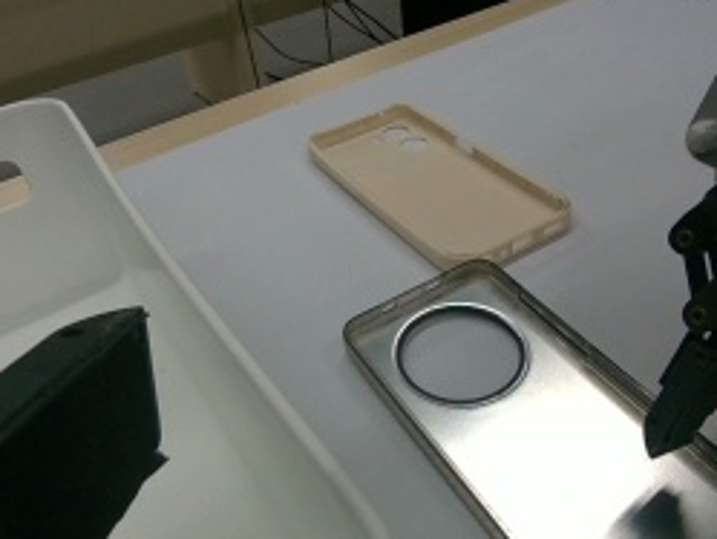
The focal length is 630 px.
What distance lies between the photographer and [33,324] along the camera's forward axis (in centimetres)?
30.6

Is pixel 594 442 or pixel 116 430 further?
pixel 594 442

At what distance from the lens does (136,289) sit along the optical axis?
31.2 centimetres

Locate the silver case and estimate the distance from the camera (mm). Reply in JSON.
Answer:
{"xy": [534, 428], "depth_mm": 227}

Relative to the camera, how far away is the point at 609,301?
0.898 ft

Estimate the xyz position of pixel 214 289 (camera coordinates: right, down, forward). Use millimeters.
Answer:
(-71, 10, 313)

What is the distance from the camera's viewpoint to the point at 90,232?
310 millimetres

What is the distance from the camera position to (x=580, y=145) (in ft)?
1.256

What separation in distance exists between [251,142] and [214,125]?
0.312 feet

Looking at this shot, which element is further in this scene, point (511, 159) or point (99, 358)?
point (511, 159)

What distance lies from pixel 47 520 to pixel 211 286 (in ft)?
0.819

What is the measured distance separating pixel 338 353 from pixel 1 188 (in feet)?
1.103

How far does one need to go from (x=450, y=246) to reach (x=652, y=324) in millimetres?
102

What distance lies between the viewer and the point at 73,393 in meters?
0.074

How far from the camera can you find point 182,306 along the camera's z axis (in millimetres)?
187

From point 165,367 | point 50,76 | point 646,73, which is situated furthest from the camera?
point 50,76

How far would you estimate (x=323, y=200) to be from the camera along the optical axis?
1.206 ft

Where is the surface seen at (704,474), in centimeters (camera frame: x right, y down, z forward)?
(11.8, 7.0, 20.3)
